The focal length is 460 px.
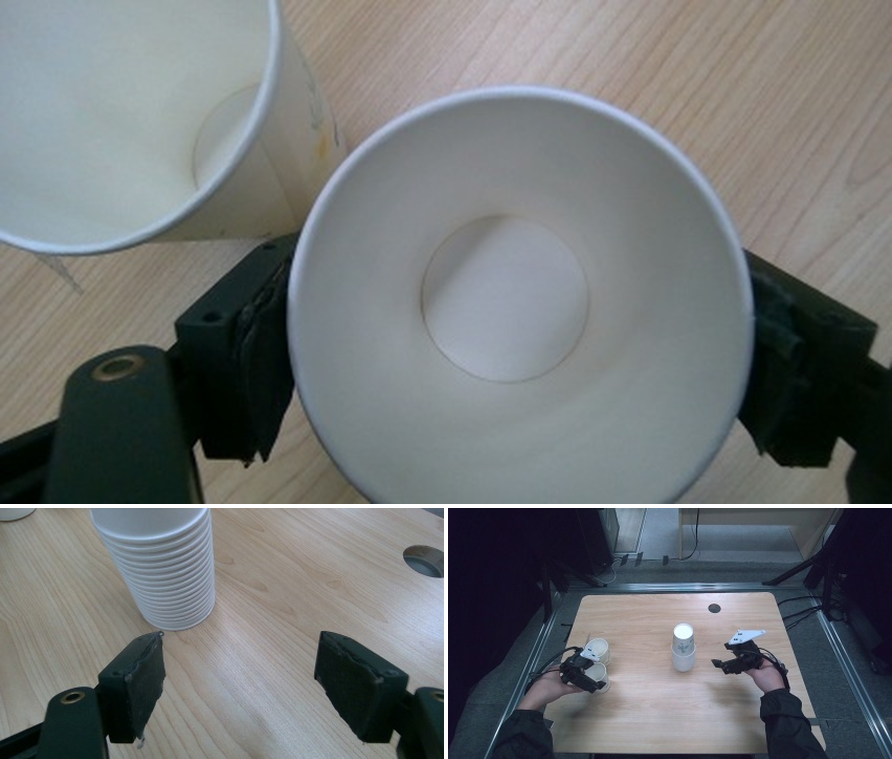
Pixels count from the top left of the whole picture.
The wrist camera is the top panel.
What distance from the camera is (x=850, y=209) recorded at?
5.80 inches

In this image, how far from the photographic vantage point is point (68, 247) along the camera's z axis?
77mm

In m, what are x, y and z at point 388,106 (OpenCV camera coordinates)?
(-0.020, -0.051, 0.158)

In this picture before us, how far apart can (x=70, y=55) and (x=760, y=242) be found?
0.20m

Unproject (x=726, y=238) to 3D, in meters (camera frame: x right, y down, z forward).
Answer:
(0.047, -0.002, 0.075)

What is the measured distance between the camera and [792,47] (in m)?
0.15

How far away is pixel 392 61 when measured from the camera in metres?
0.16

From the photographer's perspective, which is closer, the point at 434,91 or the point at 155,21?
the point at 155,21

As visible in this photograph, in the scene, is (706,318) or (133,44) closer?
(706,318)

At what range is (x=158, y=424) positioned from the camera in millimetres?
54

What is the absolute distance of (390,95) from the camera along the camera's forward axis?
159 mm

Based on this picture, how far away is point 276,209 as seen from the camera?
4.45 inches

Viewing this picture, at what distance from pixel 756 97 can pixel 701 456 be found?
133mm

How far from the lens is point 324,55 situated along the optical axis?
0.528 feet

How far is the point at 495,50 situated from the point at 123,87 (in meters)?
0.11

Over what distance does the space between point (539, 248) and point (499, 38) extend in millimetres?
76

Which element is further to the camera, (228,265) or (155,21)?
(228,265)

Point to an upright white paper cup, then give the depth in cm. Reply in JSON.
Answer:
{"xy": [515, 315], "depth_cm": 14.0}
